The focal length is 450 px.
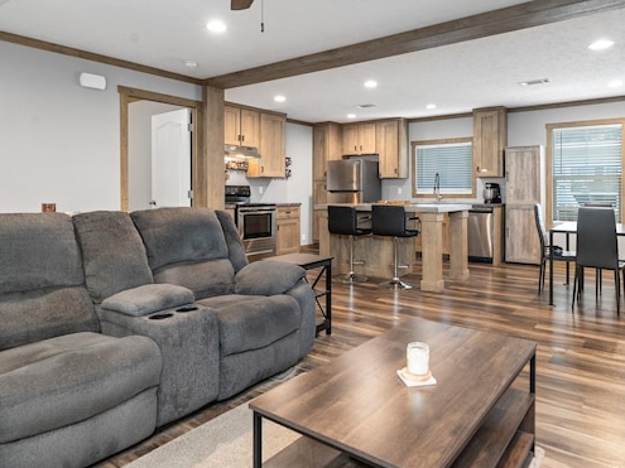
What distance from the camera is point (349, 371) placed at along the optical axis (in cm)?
178

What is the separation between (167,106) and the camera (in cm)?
650

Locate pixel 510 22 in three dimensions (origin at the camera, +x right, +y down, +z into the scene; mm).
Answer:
(1515, -1620, 3315)

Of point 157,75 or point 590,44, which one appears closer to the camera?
point 590,44

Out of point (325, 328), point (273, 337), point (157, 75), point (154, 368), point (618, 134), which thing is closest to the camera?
point (154, 368)

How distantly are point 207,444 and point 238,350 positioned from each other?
0.54 m

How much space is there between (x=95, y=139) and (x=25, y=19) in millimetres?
1272

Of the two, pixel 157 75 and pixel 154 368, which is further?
pixel 157 75

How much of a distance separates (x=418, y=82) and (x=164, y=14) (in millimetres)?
3240

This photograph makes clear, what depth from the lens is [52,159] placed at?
14.8 feet

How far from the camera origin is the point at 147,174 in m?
6.83

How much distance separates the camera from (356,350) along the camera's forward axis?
2030mm

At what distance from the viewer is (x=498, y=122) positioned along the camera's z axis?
23.2 ft

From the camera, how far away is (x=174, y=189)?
602 cm

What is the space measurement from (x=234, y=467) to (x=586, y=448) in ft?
5.27

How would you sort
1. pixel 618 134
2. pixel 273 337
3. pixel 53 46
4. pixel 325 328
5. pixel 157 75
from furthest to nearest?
pixel 618 134
pixel 157 75
pixel 53 46
pixel 325 328
pixel 273 337

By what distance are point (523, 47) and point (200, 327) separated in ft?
13.0

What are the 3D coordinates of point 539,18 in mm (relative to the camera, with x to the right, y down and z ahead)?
(1704, -1618, 3239)

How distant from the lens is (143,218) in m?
3.09

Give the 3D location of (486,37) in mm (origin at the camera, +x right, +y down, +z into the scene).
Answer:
(1552, -1752, 3874)

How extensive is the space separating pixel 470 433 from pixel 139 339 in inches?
61.2

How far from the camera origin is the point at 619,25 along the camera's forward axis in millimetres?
3617

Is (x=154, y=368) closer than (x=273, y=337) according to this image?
Yes
